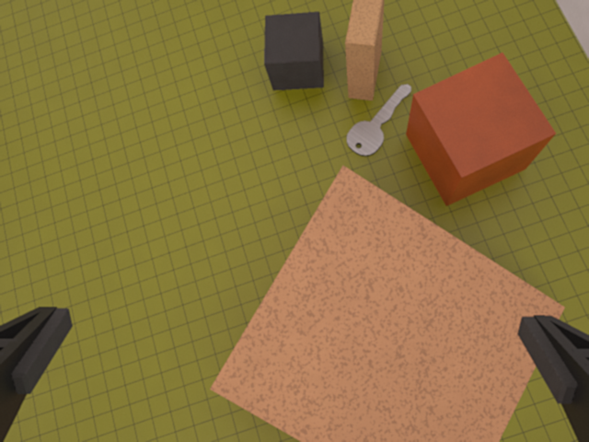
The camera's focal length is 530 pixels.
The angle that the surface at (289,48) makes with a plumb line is 90°.
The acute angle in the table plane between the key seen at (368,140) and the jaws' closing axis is 51°.
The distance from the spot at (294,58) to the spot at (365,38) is 5 centimeters.
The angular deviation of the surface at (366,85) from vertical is 0°.
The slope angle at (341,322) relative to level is 19°.
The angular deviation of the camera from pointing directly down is 16°.
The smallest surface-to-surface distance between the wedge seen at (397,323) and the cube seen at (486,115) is 2 centimeters.
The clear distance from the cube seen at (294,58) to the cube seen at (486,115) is 6 centimeters.
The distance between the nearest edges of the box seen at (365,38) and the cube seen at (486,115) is 3 centimeters.
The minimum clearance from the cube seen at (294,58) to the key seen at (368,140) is 3 centimeters.
